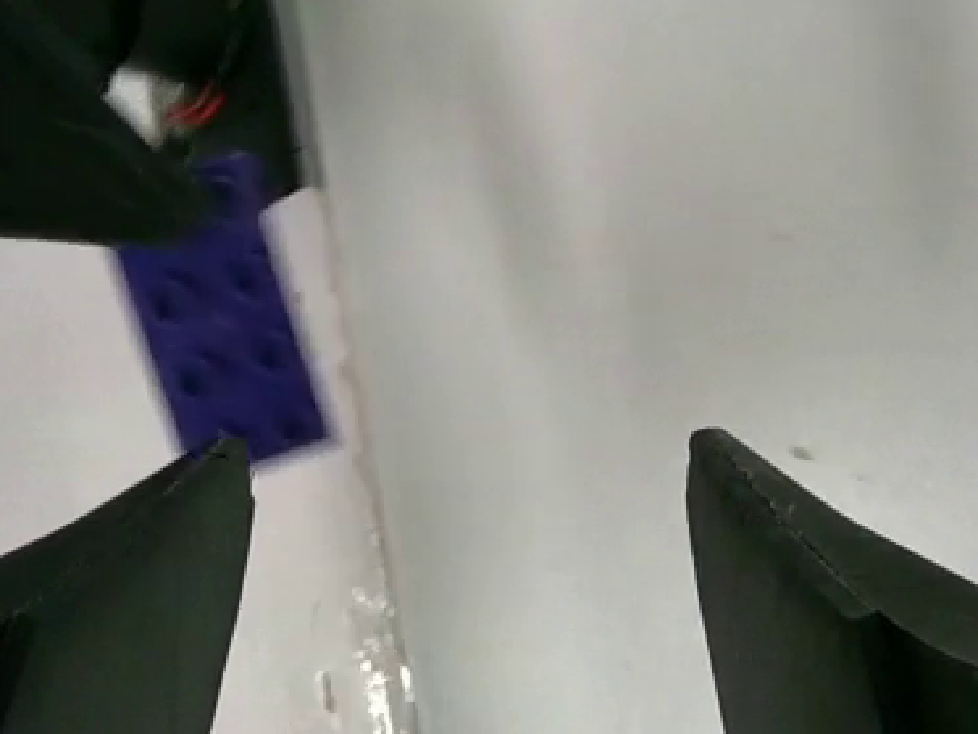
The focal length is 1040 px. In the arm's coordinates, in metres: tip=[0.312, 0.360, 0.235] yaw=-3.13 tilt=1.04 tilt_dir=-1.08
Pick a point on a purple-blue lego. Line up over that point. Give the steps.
Purple-blue lego: at (216, 324)
Going straight down, the gripper lands at: (918, 379)
Error right in the image ~ -0.075 m
Error up in the image ~ 0.019 m
Image right, in the arm's axes = (cos(yaw), sin(yaw)) = (cos(-3.13), sin(-3.13)) = (-1.000, -0.012)
Image up, in the arm's axes = (-sin(yaw), cos(yaw)) = (0.012, -1.000)
Move = error right * image right + error up * image up = -0.075 * (-1.000, -0.012) + 0.019 * (0.012, -1.000) = (0.075, -0.018) m
Target = tip + move = (0.312, 0.360) + (0.075, -0.018) = (0.387, 0.342) m
Length of the move = sqrt(0.075**2 + (-0.018)**2) = 0.077 m
Lined up before moving (within 0.02 m)? 0.077 >= 0.02, so no
